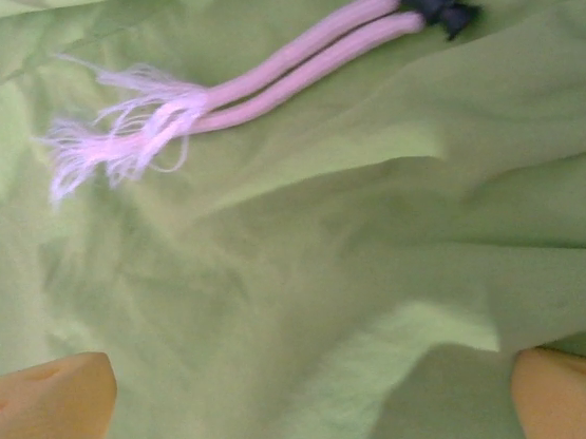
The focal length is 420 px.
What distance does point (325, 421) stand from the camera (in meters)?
0.115

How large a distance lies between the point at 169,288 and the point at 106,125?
0.070 metres

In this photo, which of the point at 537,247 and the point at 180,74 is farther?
the point at 180,74

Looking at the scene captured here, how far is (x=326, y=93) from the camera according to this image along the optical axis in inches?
4.56

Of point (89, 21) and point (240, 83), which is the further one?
point (89, 21)

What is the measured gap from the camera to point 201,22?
0.132m

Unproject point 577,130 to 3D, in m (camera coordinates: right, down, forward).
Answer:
(0.057, -0.018, 0.081)

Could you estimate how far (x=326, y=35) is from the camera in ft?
0.351

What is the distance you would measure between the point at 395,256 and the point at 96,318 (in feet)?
0.403

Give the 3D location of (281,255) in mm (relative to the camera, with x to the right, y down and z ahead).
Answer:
(-3, 11, 123)

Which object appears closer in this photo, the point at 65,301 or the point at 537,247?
the point at 537,247

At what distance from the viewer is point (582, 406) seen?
6.9 cm

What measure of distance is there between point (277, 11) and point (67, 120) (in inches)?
4.23

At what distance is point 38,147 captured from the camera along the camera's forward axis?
186mm

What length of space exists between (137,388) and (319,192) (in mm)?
102

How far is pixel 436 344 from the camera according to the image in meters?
0.101

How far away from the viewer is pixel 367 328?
0.348ft

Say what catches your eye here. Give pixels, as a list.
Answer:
- pink drawstring cords [300,52]
